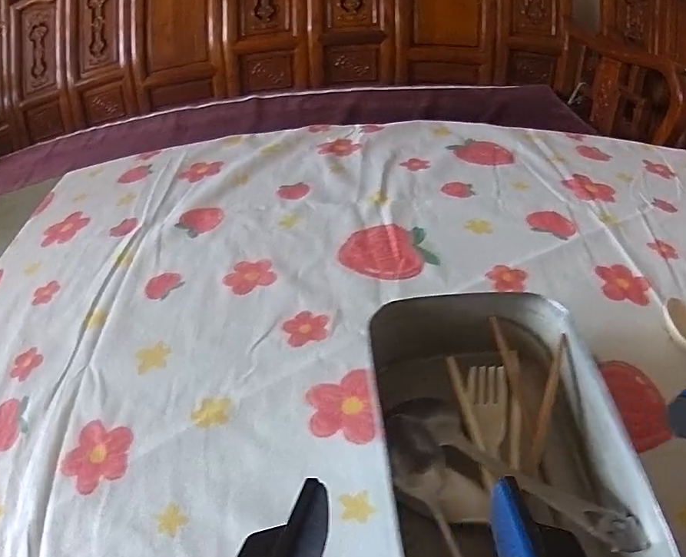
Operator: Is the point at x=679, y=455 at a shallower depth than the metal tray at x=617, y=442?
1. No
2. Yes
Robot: 1
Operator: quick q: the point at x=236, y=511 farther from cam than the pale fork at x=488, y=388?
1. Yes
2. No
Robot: 2
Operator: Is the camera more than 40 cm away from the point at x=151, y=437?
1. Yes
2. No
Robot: 2
